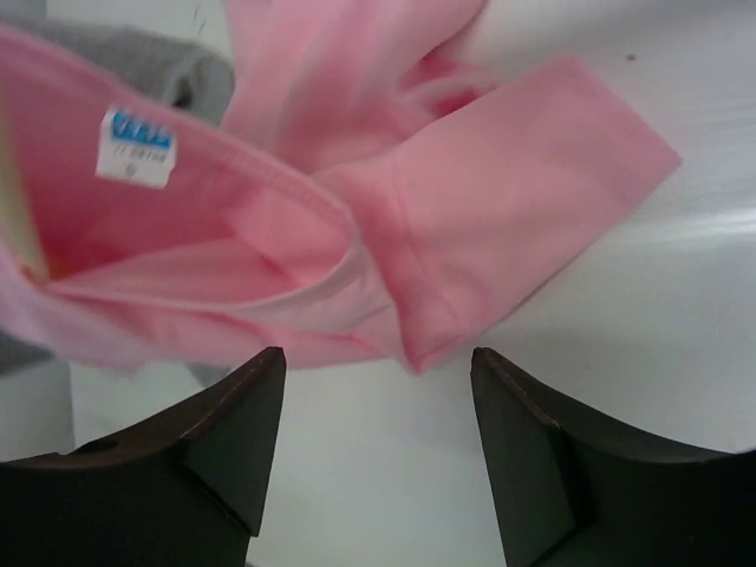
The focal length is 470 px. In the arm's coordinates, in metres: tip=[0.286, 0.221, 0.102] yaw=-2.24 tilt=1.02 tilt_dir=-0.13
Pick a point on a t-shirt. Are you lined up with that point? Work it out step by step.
T-shirt: at (508, 201)
Where the gripper would land if it went straight down: (525, 324)
Error right in the picture: about -0.005 m
Error up in the picture: about 0.062 m
Picture right, in the arm's axes = (cos(yaw), sin(yaw)) = (cos(-2.24), sin(-2.24)) = (-0.620, -0.784)
Picture up, in the arm's axes = (-sin(yaw), cos(yaw)) = (0.784, -0.620)
Move = error right * picture right + error up * picture up = -0.005 * (-0.620, -0.784) + 0.062 * (0.784, -0.620) = (0.052, -0.035) m
Target = tip + move = (0.286, 0.221) + (0.052, -0.035) = (0.338, 0.186) m
Length of the move = sqrt(0.052^2 + (-0.035)^2) = 0.063 m
Lined up (within 0.02 m)? 0.063 >= 0.02, so no
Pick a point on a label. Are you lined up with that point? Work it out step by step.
Label: at (139, 144)
Where the gripper would land if it went straight down: (525, 324)
Error right in the picture: about -0.088 m
Error up in the picture: about 0.076 m
Picture right, in the arm's axes = (cos(yaw), sin(yaw)) = (cos(-2.24), sin(-2.24)) = (-0.620, -0.784)
Picture up, in the arm's axes = (-sin(yaw), cos(yaw)) = (0.784, -0.620)
Move = error right * picture right + error up * picture up = -0.088 * (-0.620, -0.784) + 0.076 * (0.784, -0.620) = (0.114, 0.022) m
Target = tip + move = (0.286, 0.221) + (0.114, 0.022) = (0.400, 0.243) m
Length of the move = sqrt(0.114^2 + 0.022^2) = 0.116 m
Lined up (within 0.02 m)? 0.116 >= 0.02, so no
